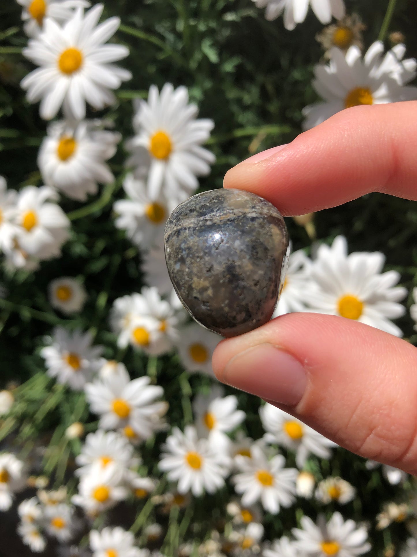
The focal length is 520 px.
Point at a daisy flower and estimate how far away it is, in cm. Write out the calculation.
Location: (169, 143)
Endpoints: (164, 85), (176, 203)
Apparent size = sqrt((176 - 164)**2 + (203 - 85)**2) = 119 px
Actual size ~ 3.9 cm
Distance = focal length * actual size / apparent size = 520 * 3.9 / 119 = 17.0 cm
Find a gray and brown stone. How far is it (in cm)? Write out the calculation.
Location: (227, 258)
Endpoints: (217, 189), (238, 334)
Apparent size = sqrt((238 - 217)**2 + (334 - 189)**2) = 147 px
Actual size ~ 2.8 cm
Distance = focal length * actual size / apparent size = 520 * 2.8 / 147 = 9.9 cm
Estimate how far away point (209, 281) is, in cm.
9.8
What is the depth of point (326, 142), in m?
0.122
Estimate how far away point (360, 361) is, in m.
0.105
